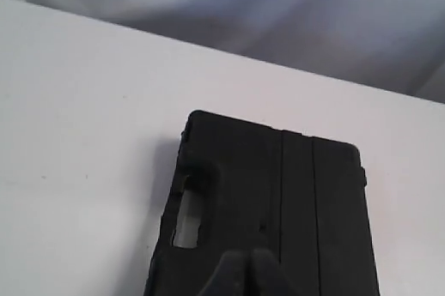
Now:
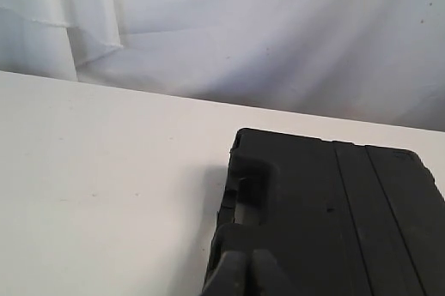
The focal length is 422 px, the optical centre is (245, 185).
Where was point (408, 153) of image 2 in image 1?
[350, 147]
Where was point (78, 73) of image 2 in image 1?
out of view
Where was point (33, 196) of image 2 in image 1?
out of view
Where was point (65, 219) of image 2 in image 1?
[15, 209]
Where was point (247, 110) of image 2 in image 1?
[204, 54]
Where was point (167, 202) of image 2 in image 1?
[116, 188]
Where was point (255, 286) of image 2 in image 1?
on the gripper
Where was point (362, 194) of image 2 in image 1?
[294, 212]
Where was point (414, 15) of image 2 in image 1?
out of view
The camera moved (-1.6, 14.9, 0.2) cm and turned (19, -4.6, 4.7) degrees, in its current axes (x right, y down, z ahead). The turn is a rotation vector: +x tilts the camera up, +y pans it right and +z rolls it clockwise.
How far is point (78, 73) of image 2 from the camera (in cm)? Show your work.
In image 1: out of view, so can't triangulate
Estimated depth ≈ 84.3 cm
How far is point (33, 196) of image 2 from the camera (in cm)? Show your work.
In image 1: out of view, so can't triangulate
Estimated depth ≈ 42.8 cm
